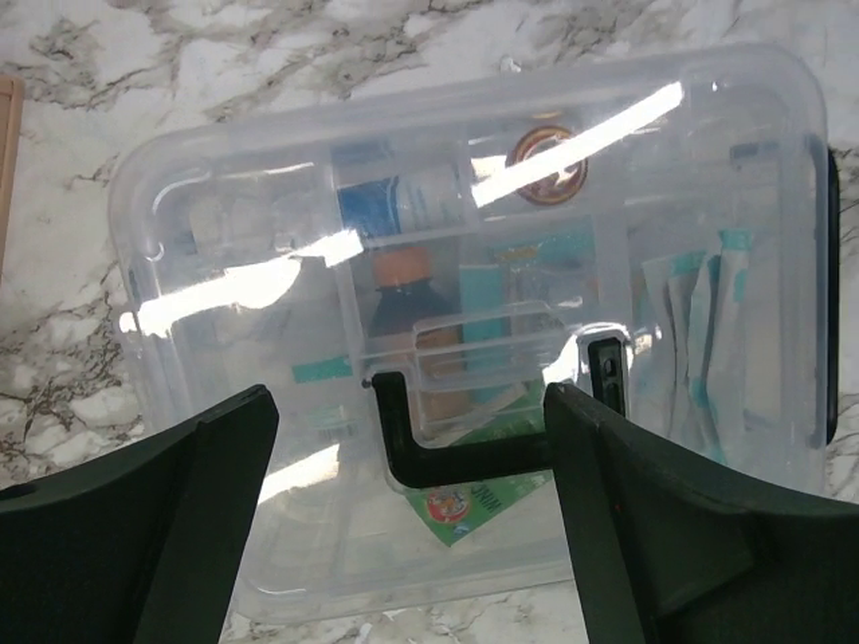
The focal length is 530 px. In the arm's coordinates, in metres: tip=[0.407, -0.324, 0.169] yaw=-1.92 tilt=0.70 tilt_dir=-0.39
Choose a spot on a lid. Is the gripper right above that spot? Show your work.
Lid: pixel (681, 254)
Where the gripper would land: (409, 378)
Gap right in the picture ≈ 0.085 m
Gap up in the picture ≈ 0.038 m
Picture right, in the arm's axes = (cos(yaw), sin(yaw)) = (cos(-1.92), sin(-1.92)) = (-0.342, -0.940)
Picture up, in the arm's axes = (-sin(yaw), cos(yaw)) = (0.940, -0.342)
Move = gap right × picture right + gap up × picture up = 0.085 × (-0.342, -0.940) + 0.038 × (0.940, -0.342) = (0.007, -0.093) m
Target = tip + move = (0.407, -0.324) + (0.007, -0.093) = (0.414, -0.417) m
Length of the move = √(0.007² + (-0.093)²) = 0.093 m
Lined up (within 0.02 m)? 0.093 ≥ 0.02, so no
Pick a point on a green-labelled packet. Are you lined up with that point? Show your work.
Green-labelled packet: pixel (454, 510)
Where the gripper would land: (409, 378)
Gap right in the picture ≈ 0.015 m
Gap up in the picture ≈ -0.050 m
Picture right, in the arm's axes = (cos(yaw), sin(yaw)) = (cos(-1.92), sin(-1.92)) = (-0.342, -0.940)
Picture up, in the arm's axes = (-sin(yaw), cos(yaw)) = (0.940, -0.342)
Move = gap right × picture right + gap up × picture up = 0.015 × (-0.342, -0.940) + (-0.050) × (0.940, -0.342) = (-0.052, 0.003) m
Target = tip + move = (0.407, -0.324) + (-0.052, 0.003) = (0.355, -0.321) m
Length of the move = √((-0.052)² + 0.003²) = 0.052 m
Lined up (within 0.02 m)? 0.052 ≥ 0.02, so no
